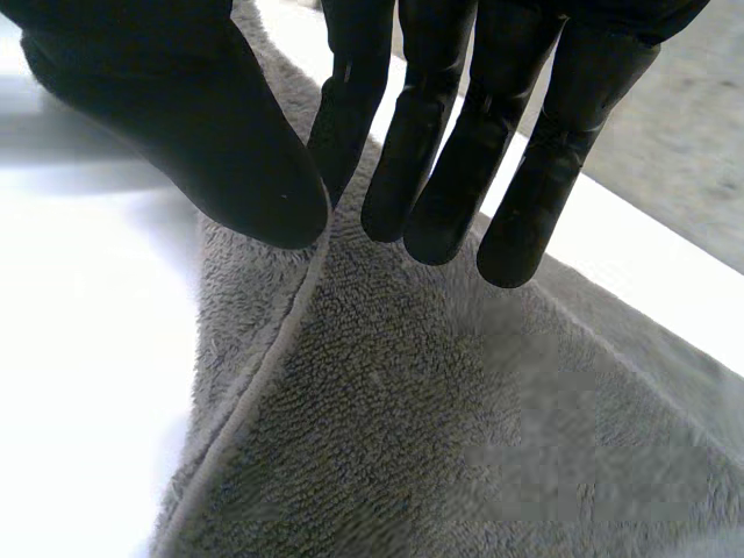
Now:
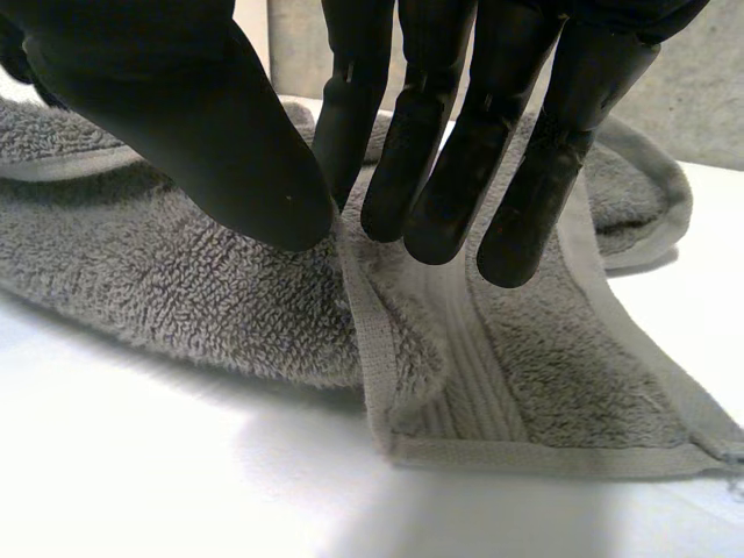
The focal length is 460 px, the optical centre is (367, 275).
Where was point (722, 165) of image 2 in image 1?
[660, 220]
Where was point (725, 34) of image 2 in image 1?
[703, 111]
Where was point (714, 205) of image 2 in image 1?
[627, 250]
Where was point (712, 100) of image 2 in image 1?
[673, 163]
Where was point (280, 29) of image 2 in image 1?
out of view
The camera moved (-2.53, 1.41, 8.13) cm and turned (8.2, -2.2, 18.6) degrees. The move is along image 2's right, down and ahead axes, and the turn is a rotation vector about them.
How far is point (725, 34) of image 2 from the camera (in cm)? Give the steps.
Match in image 1: (703, 111)
Lens distortion: small
With the camera's turn undone = (703, 111) rotated by (-8.2, 2.2, -18.6) degrees = (653, 81)
Disparity in x = 653 − 725 = -72 px
Pixels from centre = 653 − 367 = 286 px
Depth = (focal length × move right − pixels from centre × move ahead) ÷ disparity = (460 × (-2.53) − 286 × 8.13) ÷ (-72) = (-1163.8 − 2325.18) ÷ (-72) = -3488.98 ÷ (-72) = 48.5 cm
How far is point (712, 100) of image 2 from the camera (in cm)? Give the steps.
Match in image 1: (673, 163)
Lens distortion: small
With the camera's turn undone = (673, 163) rotated by (-8.2, 2.2, -18.6) degrees = (645, 136)
Disparity in x = 645 − 712 = -67 px
Pixels from centre = 645 − 367 = 278 px
Depth = (focal length × move right − pixels from centre × move ahead) ÷ disparity = (460 × (-2.53) − 278 × 8.13) ÷ (-67) = (-1163.8 − 2260.14) ÷ (-67) = -3423.94 ÷ (-67) = 51.1 cm
